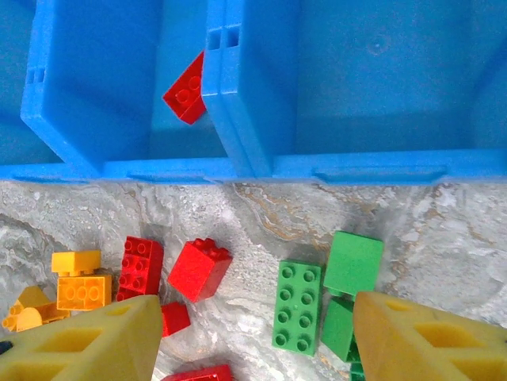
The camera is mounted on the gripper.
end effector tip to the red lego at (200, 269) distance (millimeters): 160
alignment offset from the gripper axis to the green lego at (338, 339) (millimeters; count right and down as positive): [56, 107]
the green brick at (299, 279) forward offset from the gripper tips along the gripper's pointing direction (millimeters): 108
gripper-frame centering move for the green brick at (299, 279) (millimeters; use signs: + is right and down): [33, 84]
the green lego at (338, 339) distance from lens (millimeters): 207
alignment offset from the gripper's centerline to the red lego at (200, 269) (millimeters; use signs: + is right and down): [-44, 88]
